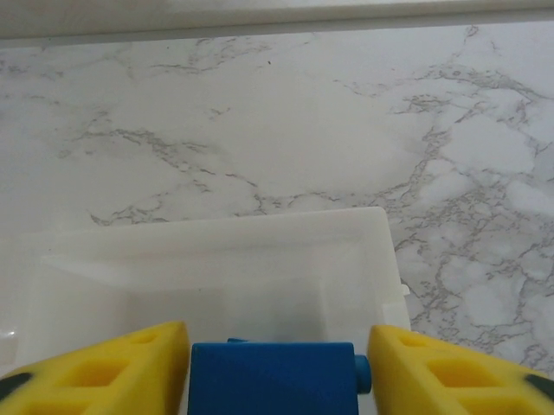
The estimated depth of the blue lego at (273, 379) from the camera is 7.6cm.
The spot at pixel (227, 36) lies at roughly 24.3cm from the camera.
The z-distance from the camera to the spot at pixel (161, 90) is 22.2cm.
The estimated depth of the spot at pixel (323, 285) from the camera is 18.2cm.
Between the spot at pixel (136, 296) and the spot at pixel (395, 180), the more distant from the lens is the spot at pixel (395, 180).
